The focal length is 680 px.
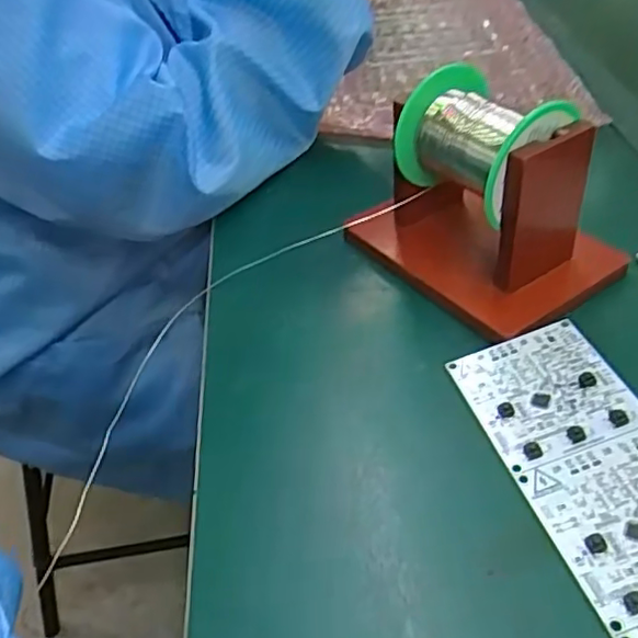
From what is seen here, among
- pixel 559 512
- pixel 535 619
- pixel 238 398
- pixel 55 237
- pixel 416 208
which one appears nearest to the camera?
pixel 535 619

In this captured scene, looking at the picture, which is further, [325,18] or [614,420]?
[325,18]

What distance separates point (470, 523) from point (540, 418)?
61mm

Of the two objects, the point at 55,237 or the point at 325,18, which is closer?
the point at 325,18

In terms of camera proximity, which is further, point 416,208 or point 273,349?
point 416,208

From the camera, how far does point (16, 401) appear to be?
67.5cm

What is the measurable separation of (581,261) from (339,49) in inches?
8.25

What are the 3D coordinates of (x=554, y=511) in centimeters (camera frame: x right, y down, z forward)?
(9.4, 7.7, 27.3)

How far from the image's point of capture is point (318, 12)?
17.56 inches

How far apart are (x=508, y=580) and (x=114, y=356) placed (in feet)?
1.573

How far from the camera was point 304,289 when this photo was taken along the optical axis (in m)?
0.400

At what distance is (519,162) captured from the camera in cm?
31.8

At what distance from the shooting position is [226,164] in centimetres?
43.9

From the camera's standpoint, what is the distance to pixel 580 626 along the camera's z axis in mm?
242

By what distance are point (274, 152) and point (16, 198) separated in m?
0.193

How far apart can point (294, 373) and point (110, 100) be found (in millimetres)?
213

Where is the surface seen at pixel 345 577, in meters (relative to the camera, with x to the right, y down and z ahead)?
(0.010, 0.100, 0.264)

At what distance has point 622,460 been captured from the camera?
28.3 centimetres

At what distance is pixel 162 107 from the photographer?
412 mm

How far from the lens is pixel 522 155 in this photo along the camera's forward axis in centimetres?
31.5

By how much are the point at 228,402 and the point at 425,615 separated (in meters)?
0.145

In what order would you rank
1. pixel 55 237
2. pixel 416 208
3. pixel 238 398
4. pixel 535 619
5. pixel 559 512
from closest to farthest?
pixel 535 619 < pixel 559 512 < pixel 238 398 < pixel 416 208 < pixel 55 237

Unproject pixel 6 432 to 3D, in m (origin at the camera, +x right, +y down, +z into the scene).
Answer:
(-0.328, 0.119, 0.715)
